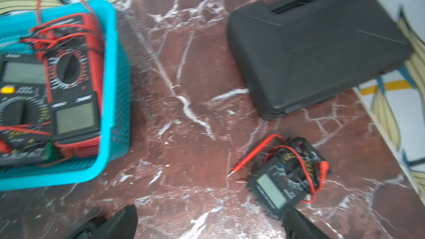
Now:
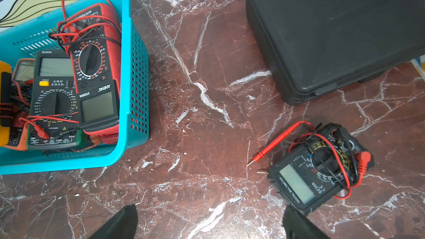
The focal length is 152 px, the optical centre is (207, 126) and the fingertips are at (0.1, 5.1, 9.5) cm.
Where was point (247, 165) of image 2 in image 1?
[227, 176]
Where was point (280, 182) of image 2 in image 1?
[257, 191]
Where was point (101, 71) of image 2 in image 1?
[81, 81]
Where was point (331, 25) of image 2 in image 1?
[296, 56]
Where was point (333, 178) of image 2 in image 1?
[301, 184]
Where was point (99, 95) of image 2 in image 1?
[77, 106]
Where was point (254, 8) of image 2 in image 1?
[234, 34]
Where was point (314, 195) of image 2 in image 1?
[286, 200]
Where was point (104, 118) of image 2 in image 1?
[82, 129]
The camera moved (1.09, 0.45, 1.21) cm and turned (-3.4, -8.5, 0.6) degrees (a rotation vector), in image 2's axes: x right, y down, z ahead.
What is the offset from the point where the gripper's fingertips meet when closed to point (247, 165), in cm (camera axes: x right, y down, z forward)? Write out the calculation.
Same point in image 1: (227, 176)
Lens distortion: small
Without the rotation = (227, 176) rotated by (3.4, 8.5, -0.6) degrees = (250, 167)
Parallax in x = 250 - 247 = 3 px, too small to triangulate
Estimated depth ≈ 25.3 cm
Right of the camera ≈ 6.6 cm
Down from the camera ≈ 6.1 cm
From the fingertips = (right, down, depth) - fingertips = (6.6, 6.1, 25.3) - (0.1, 5.1, 9.5) = (6.5, 1.0, 15.8) cm
Between the fingers? no
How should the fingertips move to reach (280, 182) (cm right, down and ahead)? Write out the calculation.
Same point in image 1: (257, 191)
Lens distortion: small
Without the rotation = (257, 191) rotated by (3.4, 8.5, -0.6) degrees = (283, 184)
Parallax in x = 283 - 280 = 3 px, too small to triangulate
Estimated depth ≈ 20.1 cm
Right of the camera ≈ 9.7 cm
Down from the camera ≈ 7.0 cm
From the fingertips = (right, down, depth) - fingertips = (9.7, 7.0, 20.1) - (0.1, 5.1, 9.5) = (9.6, 1.9, 10.6) cm
Between the fingers? no
